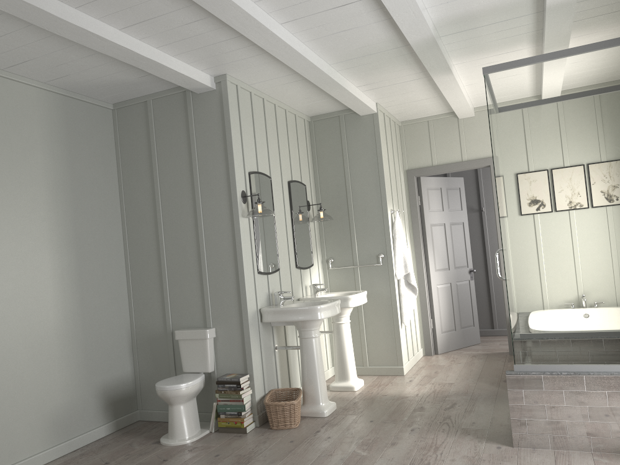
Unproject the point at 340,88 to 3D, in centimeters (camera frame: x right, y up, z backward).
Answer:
(26, 123, -474)

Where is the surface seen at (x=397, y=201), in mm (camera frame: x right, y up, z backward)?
(969, 346, -6165)

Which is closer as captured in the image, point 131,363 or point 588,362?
point 588,362

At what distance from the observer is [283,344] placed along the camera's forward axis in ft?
15.8

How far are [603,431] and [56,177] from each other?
4038 mm

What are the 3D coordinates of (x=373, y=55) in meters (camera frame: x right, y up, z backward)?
(0.48, 1.36, -4.30)

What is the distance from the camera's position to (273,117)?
5125 millimetres

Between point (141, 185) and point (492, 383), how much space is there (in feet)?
11.7

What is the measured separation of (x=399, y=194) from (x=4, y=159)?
4.00 meters

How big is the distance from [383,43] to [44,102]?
2582mm

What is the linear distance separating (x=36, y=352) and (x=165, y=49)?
2.30 metres

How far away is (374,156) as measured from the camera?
572 centimetres

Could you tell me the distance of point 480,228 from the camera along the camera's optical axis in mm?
7575

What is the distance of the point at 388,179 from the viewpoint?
231 inches

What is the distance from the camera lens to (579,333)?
132 inches

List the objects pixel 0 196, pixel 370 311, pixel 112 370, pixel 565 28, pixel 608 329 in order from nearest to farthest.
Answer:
pixel 608 329
pixel 0 196
pixel 565 28
pixel 112 370
pixel 370 311

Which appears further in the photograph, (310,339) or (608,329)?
(310,339)

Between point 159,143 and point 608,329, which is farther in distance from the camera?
point 159,143

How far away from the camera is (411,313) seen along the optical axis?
6.23 meters

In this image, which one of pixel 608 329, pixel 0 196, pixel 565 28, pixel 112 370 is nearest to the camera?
pixel 608 329

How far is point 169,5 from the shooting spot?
123 inches

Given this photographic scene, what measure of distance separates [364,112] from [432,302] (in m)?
2.39

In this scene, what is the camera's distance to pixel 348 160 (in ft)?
19.1
